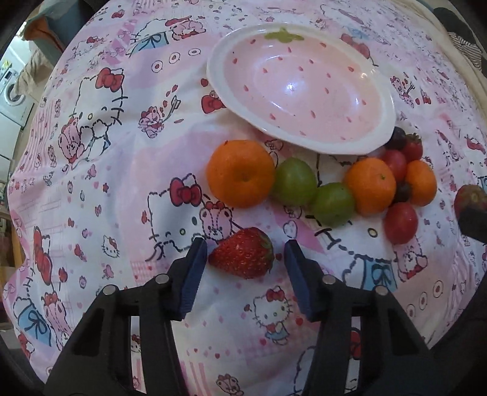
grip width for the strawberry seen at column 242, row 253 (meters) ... 0.035
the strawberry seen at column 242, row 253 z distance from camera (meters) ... 0.100
